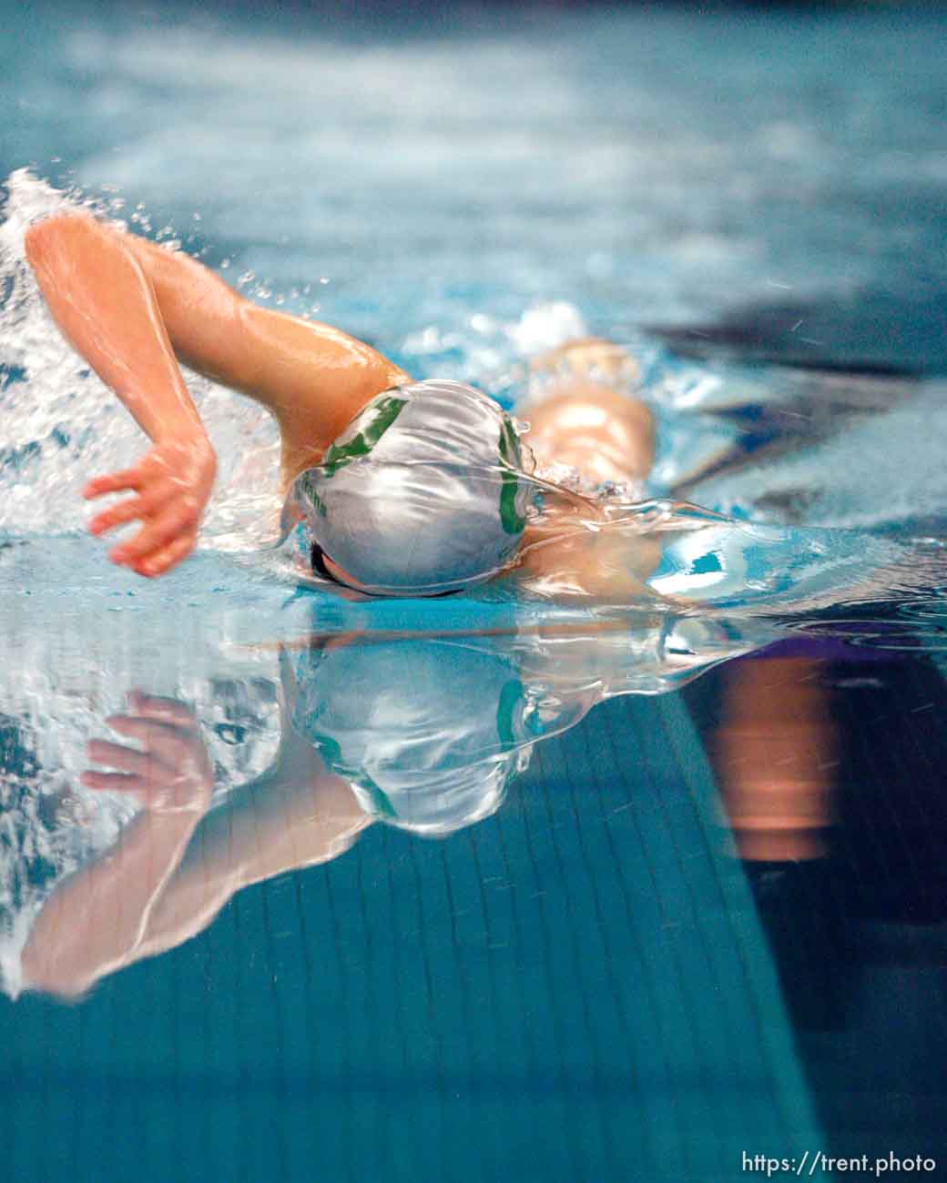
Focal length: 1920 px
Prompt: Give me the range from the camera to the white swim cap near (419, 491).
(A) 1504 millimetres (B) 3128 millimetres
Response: (A) 1504 millimetres

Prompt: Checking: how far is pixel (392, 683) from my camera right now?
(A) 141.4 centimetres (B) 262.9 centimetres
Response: (A) 141.4 centimetres

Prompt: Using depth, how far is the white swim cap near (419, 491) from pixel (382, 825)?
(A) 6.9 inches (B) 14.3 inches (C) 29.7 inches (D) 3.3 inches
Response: (B) 14.3 inches

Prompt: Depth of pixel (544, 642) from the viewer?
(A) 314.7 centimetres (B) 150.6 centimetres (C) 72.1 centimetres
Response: (B) 150.6 centimetres

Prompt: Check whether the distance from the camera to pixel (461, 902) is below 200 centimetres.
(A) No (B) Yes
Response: (B) Yes

